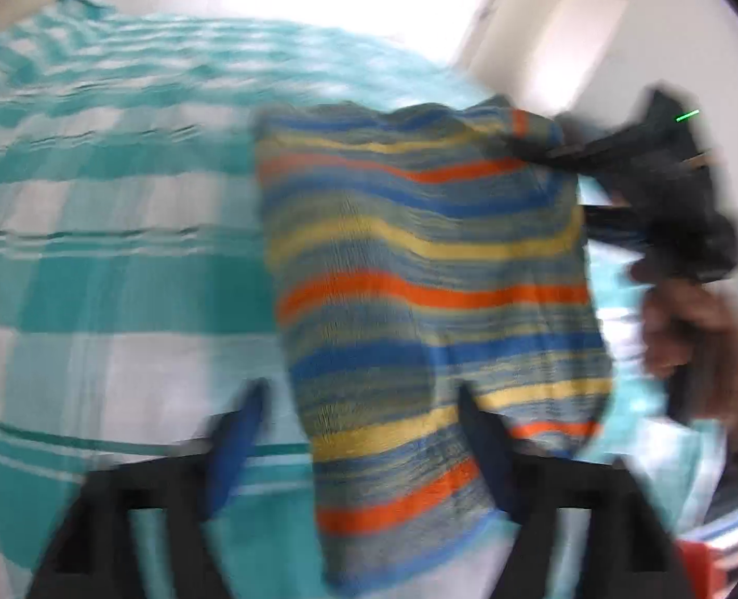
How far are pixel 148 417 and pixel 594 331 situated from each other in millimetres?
300

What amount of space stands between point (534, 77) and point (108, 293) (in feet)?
9.589

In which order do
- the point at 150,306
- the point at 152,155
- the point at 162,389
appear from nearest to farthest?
the point at 162,389
the point at 150,306
the point at 152,155

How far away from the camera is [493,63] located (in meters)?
1.967

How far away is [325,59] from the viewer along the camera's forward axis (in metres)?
0.715

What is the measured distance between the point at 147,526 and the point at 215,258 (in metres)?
0.216

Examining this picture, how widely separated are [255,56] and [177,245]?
2.259 ft

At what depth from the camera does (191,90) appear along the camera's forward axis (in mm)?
409

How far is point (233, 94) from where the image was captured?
0.437m

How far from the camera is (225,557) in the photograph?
126 mm

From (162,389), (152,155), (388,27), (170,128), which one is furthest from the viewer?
(388,27)

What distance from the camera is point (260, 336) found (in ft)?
0.747

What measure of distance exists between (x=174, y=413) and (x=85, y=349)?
90 mm

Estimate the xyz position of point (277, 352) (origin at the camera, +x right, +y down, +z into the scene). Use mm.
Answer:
(-67, 38, 225)

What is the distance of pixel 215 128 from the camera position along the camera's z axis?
0.357 metres

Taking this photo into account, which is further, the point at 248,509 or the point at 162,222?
the point at 162,222

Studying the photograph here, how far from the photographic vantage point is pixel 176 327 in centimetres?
20.6

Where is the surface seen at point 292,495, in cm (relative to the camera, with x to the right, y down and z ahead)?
(-4.6, 12.0, 16.6)

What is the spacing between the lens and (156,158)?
0.292m

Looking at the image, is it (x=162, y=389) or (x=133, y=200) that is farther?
(x=133, y=200)

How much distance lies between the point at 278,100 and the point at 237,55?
13.56 inches

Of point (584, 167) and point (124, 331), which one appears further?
point (124, 331)

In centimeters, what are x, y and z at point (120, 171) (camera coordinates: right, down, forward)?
(-28.3, -14.8, 26.4)
